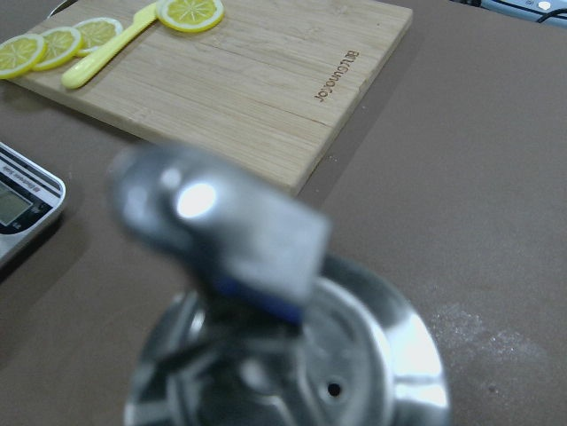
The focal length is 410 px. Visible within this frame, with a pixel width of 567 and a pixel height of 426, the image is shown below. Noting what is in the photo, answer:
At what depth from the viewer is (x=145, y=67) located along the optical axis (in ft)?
1.170

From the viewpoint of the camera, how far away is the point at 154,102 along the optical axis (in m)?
0.330

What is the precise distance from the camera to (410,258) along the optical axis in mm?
257

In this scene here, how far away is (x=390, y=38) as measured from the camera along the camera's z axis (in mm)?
359

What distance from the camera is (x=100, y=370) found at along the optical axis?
8.98 inches

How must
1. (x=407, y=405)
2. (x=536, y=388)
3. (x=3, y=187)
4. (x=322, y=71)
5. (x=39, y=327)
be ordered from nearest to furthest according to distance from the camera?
(x=407, y=405)
(x=536, y=388)
(x=39, y=327)
(x=3, y=187)
(x=322, y=71)

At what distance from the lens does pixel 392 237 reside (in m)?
0.266

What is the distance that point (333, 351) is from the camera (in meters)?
0.196

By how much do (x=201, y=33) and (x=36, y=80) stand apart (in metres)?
0.150

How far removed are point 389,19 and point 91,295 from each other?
336mm

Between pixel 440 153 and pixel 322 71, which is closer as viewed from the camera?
pixel 440 153

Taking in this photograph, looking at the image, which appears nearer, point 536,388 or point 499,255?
point 536,388

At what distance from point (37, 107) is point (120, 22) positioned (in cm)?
11.6

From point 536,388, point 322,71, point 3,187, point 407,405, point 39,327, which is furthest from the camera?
point 322,71

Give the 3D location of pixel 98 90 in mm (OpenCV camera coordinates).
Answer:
(-155, -101, 342)

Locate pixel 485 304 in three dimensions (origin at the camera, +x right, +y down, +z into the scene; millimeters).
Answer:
(117, 54, 238)

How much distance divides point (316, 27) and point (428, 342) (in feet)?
0.946

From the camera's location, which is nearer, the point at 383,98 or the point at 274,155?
the point at 274,155

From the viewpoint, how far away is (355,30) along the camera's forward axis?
369mm

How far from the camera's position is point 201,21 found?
0.380m

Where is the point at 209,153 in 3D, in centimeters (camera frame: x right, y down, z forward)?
(-5.4, -4.2, 29.7)

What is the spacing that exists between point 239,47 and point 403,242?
0.227m

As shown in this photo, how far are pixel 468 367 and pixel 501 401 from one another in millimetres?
21
